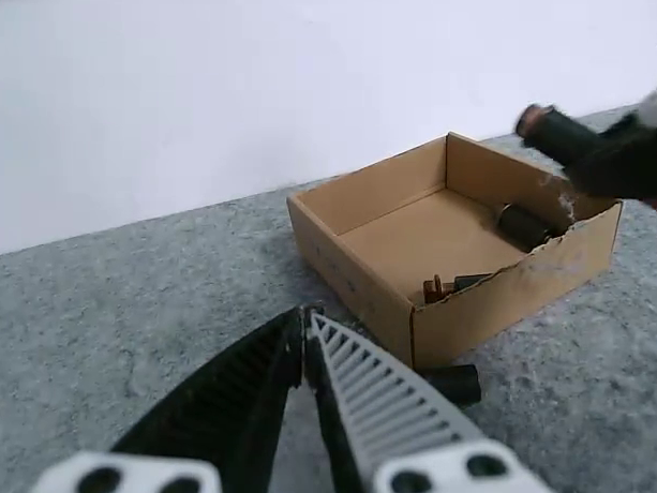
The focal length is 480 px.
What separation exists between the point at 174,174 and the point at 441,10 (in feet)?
0.91

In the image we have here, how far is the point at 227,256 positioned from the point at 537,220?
0.760ft

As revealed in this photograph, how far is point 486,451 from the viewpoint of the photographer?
81 millimetres

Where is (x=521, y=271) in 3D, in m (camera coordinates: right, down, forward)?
(0.102, 0.013, 0.256)

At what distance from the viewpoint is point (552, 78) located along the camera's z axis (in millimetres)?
471

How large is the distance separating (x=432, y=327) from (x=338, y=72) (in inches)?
10.77

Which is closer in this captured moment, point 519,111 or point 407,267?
point 407,267

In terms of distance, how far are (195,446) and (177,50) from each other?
0.38 m

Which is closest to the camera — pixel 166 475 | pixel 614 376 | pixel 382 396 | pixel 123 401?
pixel 166 475

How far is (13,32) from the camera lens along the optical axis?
36.9cm

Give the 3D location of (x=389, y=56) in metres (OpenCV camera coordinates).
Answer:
(0.054, -0.169, 0.431)

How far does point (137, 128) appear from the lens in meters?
0.42

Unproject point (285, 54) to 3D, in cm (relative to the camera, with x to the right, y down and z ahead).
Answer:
(-3.7, -16.4, 41.4)

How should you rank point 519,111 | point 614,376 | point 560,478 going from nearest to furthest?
point 560,478 → point 614,376 → point 519,111

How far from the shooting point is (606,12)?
1.462 ft

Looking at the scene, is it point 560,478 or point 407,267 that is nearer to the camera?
point 560,478

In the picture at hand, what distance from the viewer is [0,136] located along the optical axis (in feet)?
1.33

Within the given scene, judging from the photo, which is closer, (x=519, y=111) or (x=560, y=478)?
(x=560, y=478)

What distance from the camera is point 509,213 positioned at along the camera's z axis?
0.34 m

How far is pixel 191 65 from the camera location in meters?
0.41

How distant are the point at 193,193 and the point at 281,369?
0.38m

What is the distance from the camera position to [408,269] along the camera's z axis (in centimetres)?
33.4

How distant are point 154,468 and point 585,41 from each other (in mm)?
520
